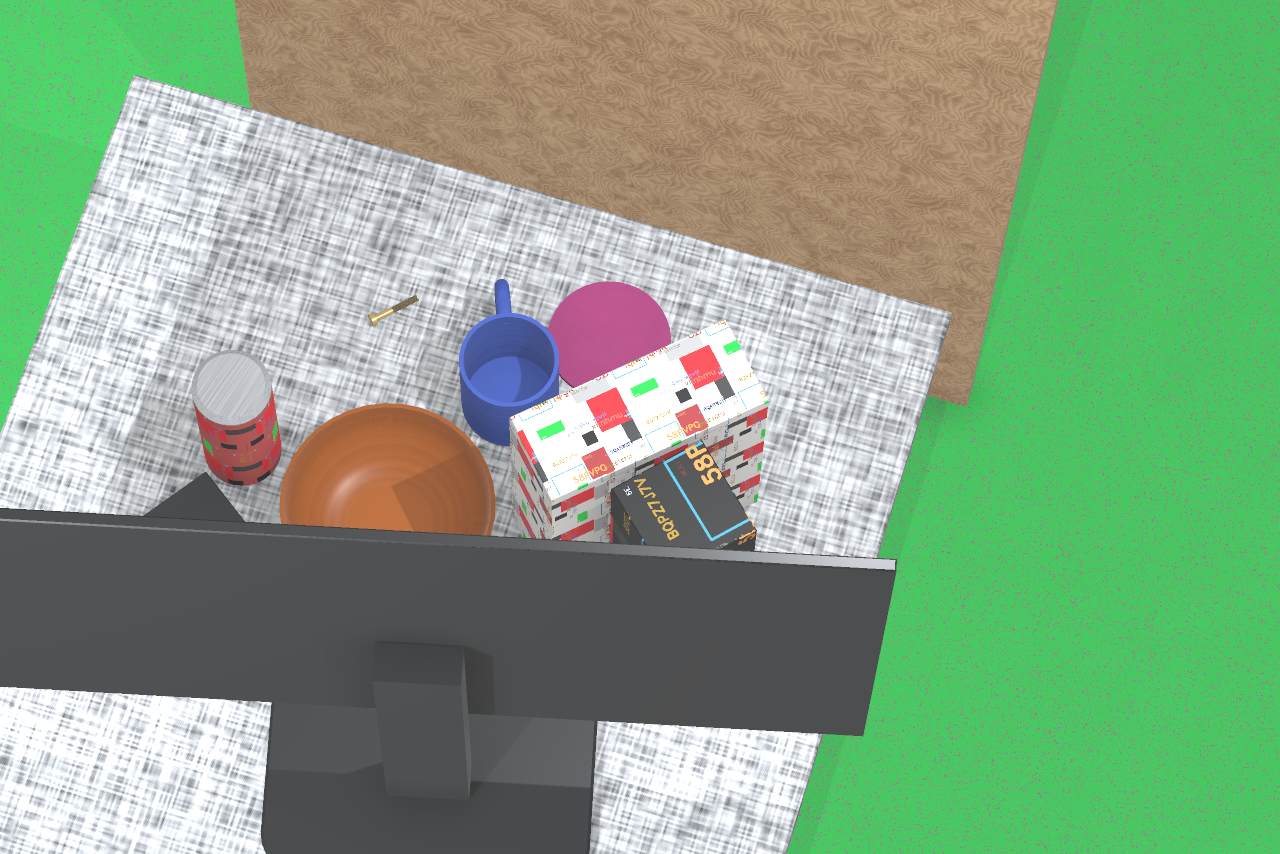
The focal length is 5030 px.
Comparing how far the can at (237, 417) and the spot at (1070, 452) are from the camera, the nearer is the can at (237, 417).
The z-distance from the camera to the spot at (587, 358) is 3.48 metres.
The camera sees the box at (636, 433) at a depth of 3.25 metres.
